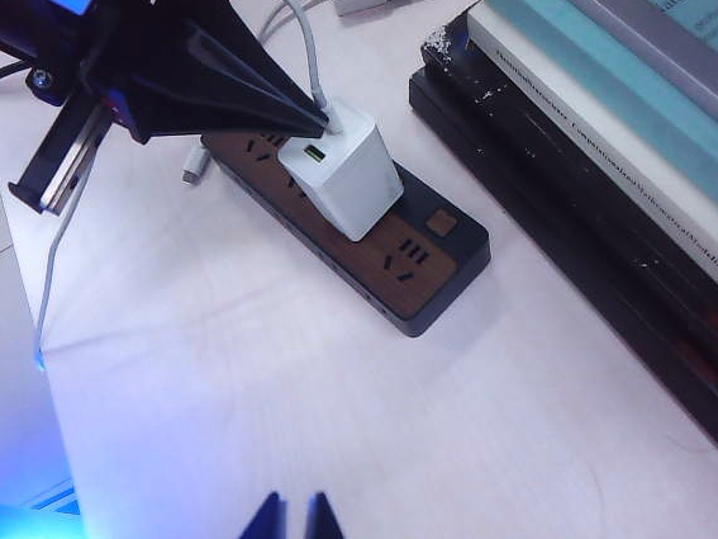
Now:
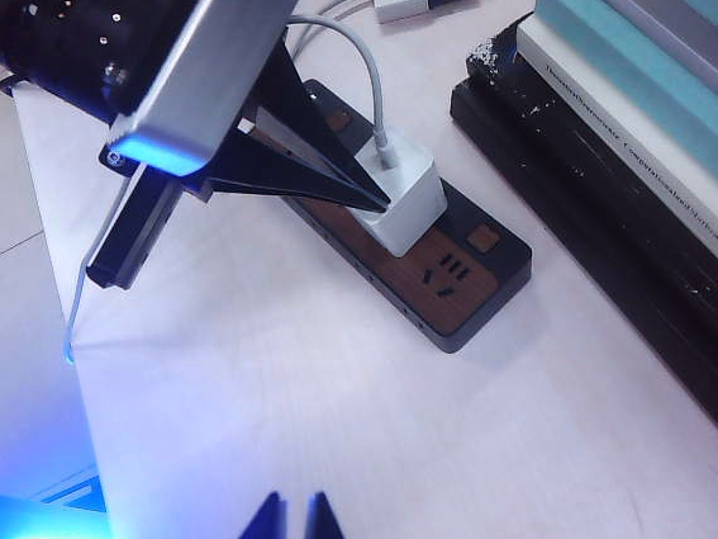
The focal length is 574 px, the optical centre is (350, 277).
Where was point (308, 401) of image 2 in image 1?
[276, 390]
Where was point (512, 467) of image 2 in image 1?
[475, 445]
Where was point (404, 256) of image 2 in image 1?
[362, 240]
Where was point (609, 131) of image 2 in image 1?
[558, 112]
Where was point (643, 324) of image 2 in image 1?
[598, 300]
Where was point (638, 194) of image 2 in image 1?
[588, 173]
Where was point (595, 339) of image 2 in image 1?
[554, 317]
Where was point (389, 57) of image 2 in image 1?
[348, 49]
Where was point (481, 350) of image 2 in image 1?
[444, 333]
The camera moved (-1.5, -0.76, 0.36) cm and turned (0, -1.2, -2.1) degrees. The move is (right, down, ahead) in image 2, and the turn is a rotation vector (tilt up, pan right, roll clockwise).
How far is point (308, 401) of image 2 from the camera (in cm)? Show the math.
In image 1: (276, 390)
Lens distortion: small
With the camera's turn undone = (276, 390) rotated by (0, 1.2, 2.1) degrees = (284, 387)
Parallax in x = 284 - 308 = -24 px
Pixels from centre = 284 - 350 = -66 px
Depth = (focal length · move right - pixels from centre · move ahead) / parallax = (574 · (-1.5) - (-66) · 0.36) / (-24) = (-861 - (-23.76)) / (-24) = -837.24 / (-24) = 34.9 cm
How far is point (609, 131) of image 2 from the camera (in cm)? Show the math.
In image 1: (558, 112)
Lens distortion: small
With the camera's turn undone = (558, 112) rotated by (0, 1.2, 2.1) degrees = (578, 119)
Parallax in x = 578 - 609 = -31 px
Pixels from centre = 578 - 350 = 228 px
Depth = (focal length · move right - pixels from centre · move ahead) / parallax = (574 · (-1.5) - 228 · 0.36) / (-31) = (-861 - 82.08) / (-31) = -943.08 / (-31) = 30.4 cm
